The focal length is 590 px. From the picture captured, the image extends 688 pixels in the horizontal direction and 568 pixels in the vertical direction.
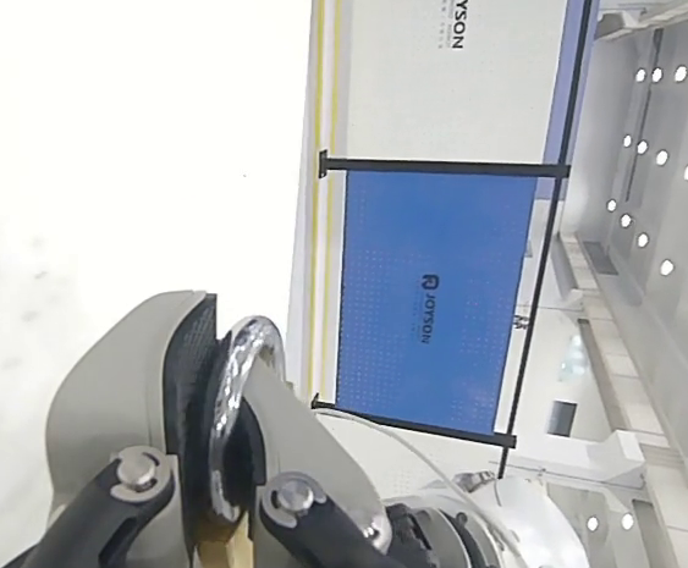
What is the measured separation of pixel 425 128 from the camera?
2.906m

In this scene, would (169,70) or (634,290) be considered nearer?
(169,70)

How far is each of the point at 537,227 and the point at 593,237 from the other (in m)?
10.285

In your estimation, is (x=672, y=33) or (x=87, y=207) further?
(x=672, y=33)

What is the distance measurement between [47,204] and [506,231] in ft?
9.585

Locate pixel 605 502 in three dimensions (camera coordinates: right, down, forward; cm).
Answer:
(406.8, 341.6, 954.7)

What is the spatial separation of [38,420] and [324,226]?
2.990 meters

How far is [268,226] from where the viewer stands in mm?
539

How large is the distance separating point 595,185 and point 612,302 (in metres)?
2.247

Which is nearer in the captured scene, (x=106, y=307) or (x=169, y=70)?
(x=106, y=307)

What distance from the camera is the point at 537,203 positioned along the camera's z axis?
2949mm

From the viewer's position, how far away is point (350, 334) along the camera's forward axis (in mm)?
3430

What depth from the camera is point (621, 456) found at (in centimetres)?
958.1

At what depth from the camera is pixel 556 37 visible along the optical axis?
2.645m

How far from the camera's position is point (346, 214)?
3159mm

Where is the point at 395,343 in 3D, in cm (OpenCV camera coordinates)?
(28.4, 33.8, 338.5)

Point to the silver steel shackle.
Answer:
[237,393]

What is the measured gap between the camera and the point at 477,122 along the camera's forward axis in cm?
284.6
